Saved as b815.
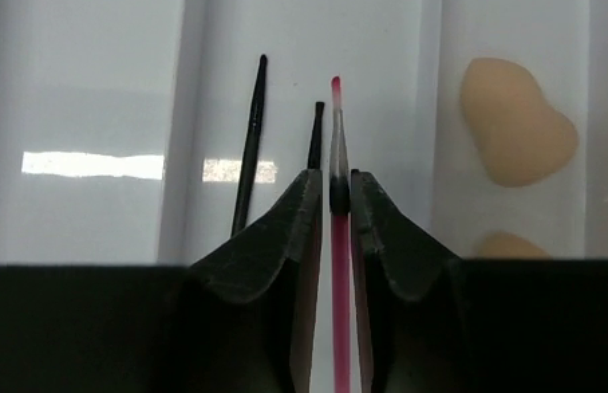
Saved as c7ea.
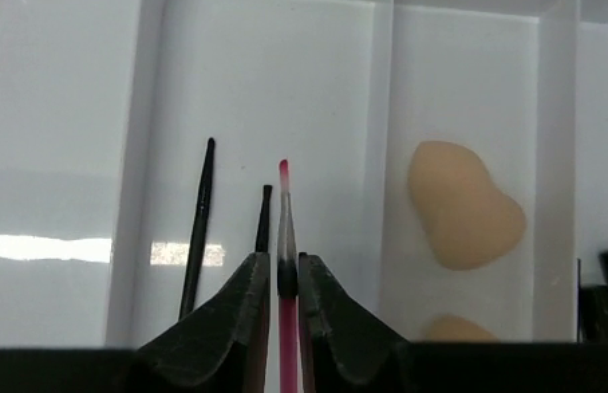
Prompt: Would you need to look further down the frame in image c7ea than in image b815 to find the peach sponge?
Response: Yes.

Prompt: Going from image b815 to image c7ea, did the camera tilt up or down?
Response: Up.

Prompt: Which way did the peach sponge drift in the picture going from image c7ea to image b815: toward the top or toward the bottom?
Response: Toward the top.

